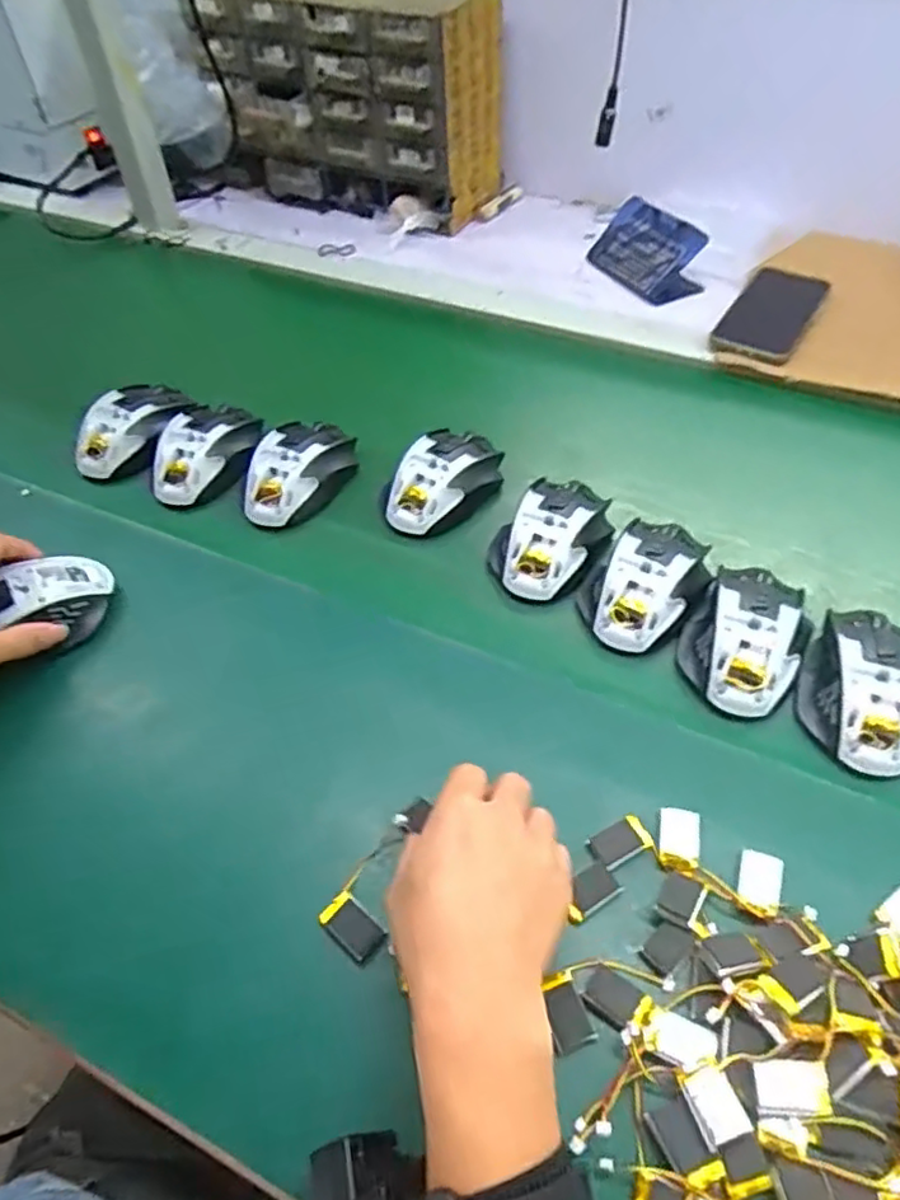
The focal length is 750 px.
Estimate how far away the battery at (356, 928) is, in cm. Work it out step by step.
Opposite edges: (330, 903), (376, 954)
True size: about 3.6 cm
Size in pixels = sqrt((376 - 330)^2 + (954 - 903)^2) = 69 px
Depth = focal length * true size / size in pixels = 750 * 3.6 / 69 = 39.1 cm
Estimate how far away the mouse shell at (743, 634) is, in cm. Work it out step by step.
Opposite edges: (781, 581), (710, 707)
True size: about 9.5 cm
Size in pixels = sqrt((781 - 710)^2 + (707 - 581)^2) = 145 px
Depth = focal length * true size / size in pixels = 750 * 9.5 / 145 = 49.1 cm
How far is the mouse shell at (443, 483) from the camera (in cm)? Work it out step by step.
Opposite edges: (389, 483), (502, 483)
True size: about 9.1 cm
Size in pixels = 502 - 389 = 113 px
Depth = focal length * true size / size in pixels = 750 * 9.1 / 113 = 60.4 cm
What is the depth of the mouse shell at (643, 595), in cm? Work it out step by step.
Opposite edges: (683, 527), (599, 644)
True size: about 10.1 cm
Size in pixels = sqrt((683 - 599)^2 + (644 - 527)^2) = 144 px
Depth = focal length * true size / size in pixels = 750 * 10.1 / 144 = 52.6 cm
